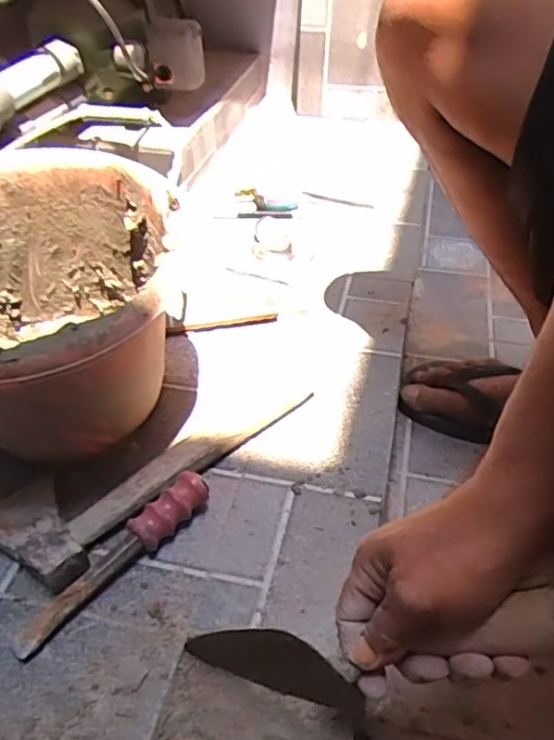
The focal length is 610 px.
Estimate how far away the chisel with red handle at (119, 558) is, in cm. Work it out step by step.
Edges: (13, 650), (204, 480)
Real size ≈ 20.2 cm
Size in the image = √((204 − 13)² + (650 − 480)²) = 256 px
Distance = focal length × real size ÷ size in the image = 610 × 20.2 ÷ 256 = 48.1 cm
